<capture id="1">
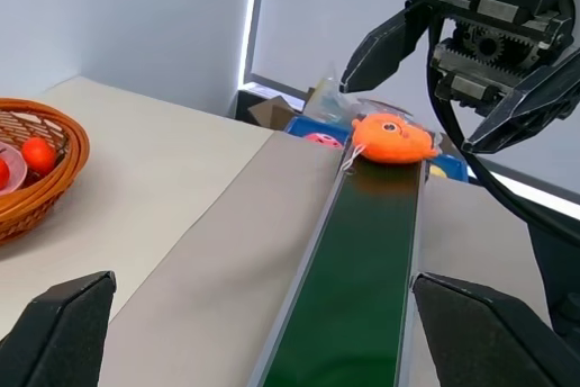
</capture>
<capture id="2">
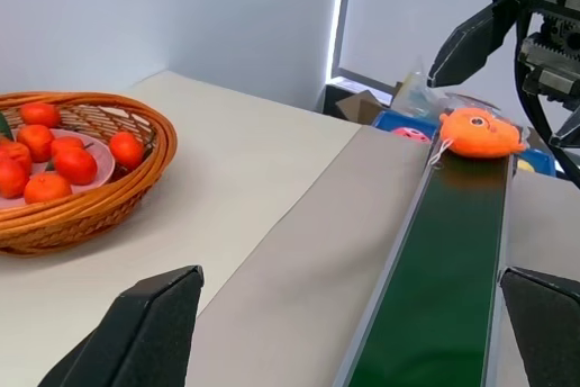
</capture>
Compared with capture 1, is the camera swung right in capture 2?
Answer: no
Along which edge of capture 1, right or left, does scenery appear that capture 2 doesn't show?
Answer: right
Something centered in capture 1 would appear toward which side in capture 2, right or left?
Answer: right
